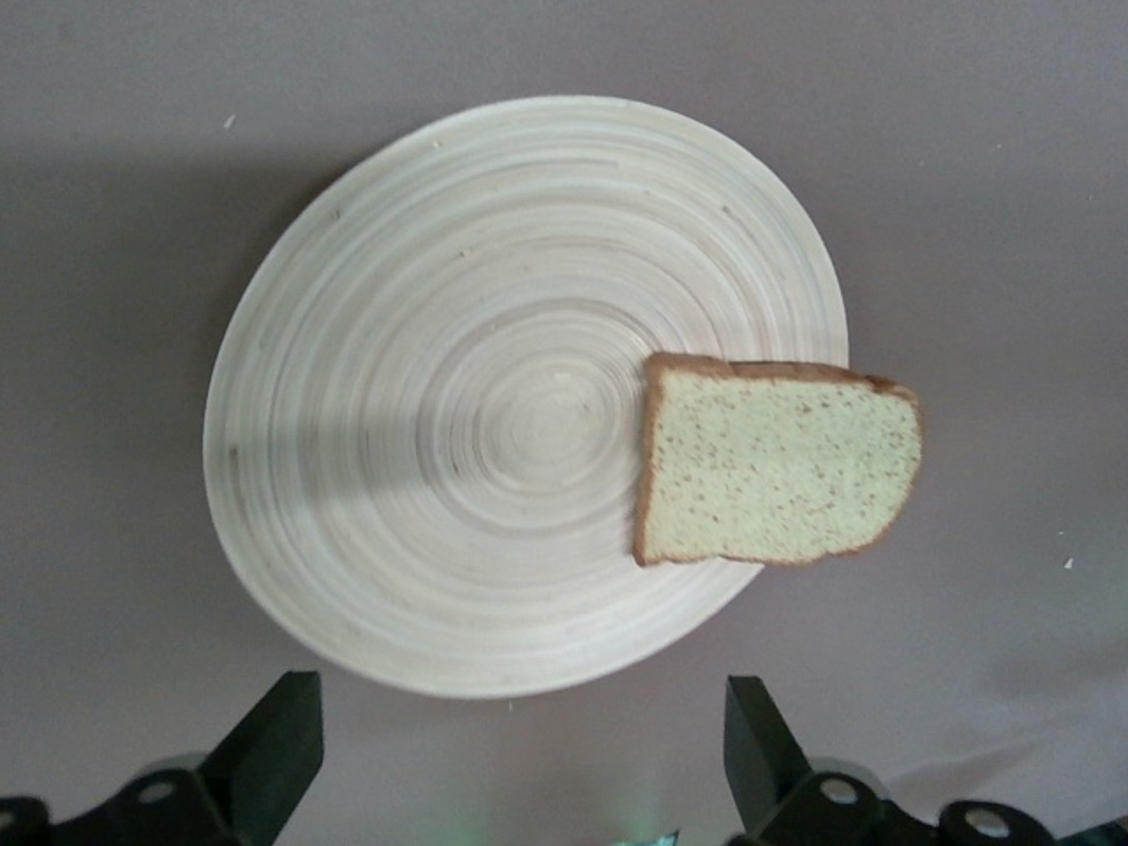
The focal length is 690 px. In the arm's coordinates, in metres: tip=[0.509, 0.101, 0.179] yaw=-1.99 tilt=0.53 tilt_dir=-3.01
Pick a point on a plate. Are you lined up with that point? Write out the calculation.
Plate: pixel (425, 415)
Going straight down, the gripper lands at: (431, 387)
Gap right in the picture ≈ -0.004 m
Gap up in the picture ≈ -0.014 m
Picture right, in the arm's axes = (cos(yaw), sin(yaw)) = (cos(-1.99), sin(-1.99)) = (-0.407, -0.913)
Picture up, in the arm's axes = (-sin(yaw), cos(yaw)) = (0.913, -0.407)
Move = gap right · picture right + gap up · picture up = -0.004 · (-0.407, -0.913) + (-0.014) · (0.913, -0.407) = (-0.011, 0.009) m
Target = tip + move = (0.509, 0.101) + (-0.011, 0.009) = (0.498, 0.110) m
Length of the move = √((-0.011)² + 0.009²) = 0.014 m
Lined up (within 0.02 m)? 0.014 < 0.02, so yes
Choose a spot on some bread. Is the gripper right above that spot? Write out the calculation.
Bread: pixel (778, 462)
Going straight down, the gripper lands at: (431, 387)
Gap right in the picture ≈ 0.162 m
Gap up in the picture ≈ -0.052 m
Picture right, in the arm's axes = (cos(yaw), sin(yaw)) = (cos(-1.99), sin(-1.99)) = (-0.407, -0.913)
Picture up, in the arm's axes = (-sin(yaw), cos(yaw)) = (0.913, -0.407)
Move = gap right · picture right + gap up · picture up = 0.162 · (-0.407, -0.913) + (-0.052) · (0.913, -0.407) = (-0.113, -0.127) m
Target = tip + move = (0.509, 0.101) + (-0.113, -0.127) = (0.396, -0.026) m
Length of the move = √((-0.113)² + (-0.127)²) = 0.170 m
Lined up (within 0.02 m)? 0.170 ≥ 0.02, so no
